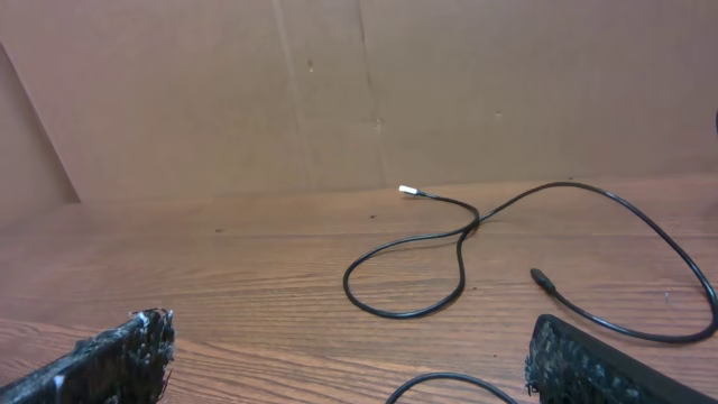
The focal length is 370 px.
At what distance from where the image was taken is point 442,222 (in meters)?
0.506

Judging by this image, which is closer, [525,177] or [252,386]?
[252,386]

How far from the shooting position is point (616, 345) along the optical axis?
0.285m

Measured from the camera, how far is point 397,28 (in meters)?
0.536

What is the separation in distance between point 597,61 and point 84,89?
3.103 feet

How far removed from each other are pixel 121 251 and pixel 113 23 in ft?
1.411

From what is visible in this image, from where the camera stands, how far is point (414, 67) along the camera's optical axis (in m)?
0.553

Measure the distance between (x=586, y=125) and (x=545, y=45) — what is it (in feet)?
0.419

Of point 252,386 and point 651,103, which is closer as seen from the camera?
point 252,386

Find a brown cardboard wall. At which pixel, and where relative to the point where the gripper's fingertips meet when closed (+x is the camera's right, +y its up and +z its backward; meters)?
(359,91), offset (0.007, 0.212, -0.500)

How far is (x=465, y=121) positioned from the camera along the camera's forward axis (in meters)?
0.564

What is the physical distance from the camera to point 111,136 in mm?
803

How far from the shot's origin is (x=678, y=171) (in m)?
0.505

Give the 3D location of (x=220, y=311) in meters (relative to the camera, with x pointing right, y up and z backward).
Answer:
(-0.156, -0.128, -0.419)

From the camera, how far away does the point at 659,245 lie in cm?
38.0

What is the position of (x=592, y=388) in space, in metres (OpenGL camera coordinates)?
(0.047, -0.038, -0.072)

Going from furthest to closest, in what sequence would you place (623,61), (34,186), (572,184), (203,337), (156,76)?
(34,186) → (156,76) → (572,184) → (623,61) → (203,337)

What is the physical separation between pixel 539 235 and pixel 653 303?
0.139m
